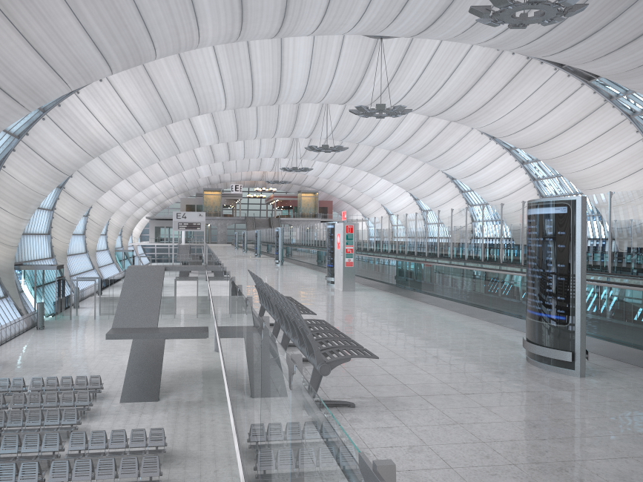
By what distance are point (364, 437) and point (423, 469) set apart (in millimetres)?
718

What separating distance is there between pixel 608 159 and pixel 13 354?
43039 millimetres

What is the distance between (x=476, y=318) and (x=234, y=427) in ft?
23.9

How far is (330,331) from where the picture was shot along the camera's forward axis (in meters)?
6.73

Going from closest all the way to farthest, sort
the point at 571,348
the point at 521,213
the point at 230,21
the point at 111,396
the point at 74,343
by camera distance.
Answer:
the point at 571,348, the point at 521,213, the point at 111,396, the point at 230,21, the point at 74,343

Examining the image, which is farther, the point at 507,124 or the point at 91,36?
the point at 507,124

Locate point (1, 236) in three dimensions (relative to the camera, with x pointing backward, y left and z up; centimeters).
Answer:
(-4406, 2144, 28)

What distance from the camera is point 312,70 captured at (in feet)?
146

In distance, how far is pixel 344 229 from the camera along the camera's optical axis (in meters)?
17.4

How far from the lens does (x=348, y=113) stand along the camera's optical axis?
6315cm

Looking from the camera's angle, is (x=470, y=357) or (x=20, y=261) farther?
(x=20, y=261)

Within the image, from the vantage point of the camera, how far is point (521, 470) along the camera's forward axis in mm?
4078

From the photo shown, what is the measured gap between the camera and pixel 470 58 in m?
44.2

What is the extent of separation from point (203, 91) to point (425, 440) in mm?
42478

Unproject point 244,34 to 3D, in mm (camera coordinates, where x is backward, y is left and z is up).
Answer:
(-31279, 3678, 9853)

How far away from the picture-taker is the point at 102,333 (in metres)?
43.0

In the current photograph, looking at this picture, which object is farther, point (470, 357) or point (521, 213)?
point (521, 213)

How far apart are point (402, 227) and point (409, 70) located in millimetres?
26655

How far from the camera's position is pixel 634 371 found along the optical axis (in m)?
7.14

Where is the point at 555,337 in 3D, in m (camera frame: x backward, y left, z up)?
(-7.05, -2.51, -1.03)

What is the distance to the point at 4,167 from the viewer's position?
41.4 m

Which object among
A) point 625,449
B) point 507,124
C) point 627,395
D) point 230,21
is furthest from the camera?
point 507,124

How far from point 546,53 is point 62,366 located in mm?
29769
